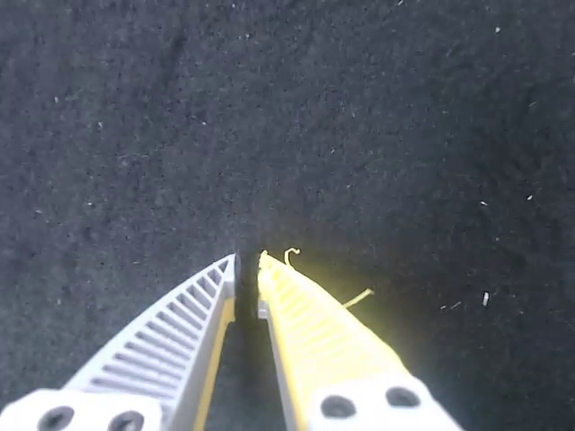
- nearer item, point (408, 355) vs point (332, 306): point (332, 306)
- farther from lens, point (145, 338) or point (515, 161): point (515, 161)
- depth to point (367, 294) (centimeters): 12.5
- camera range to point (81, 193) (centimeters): 12.9
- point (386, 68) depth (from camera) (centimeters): 13.2
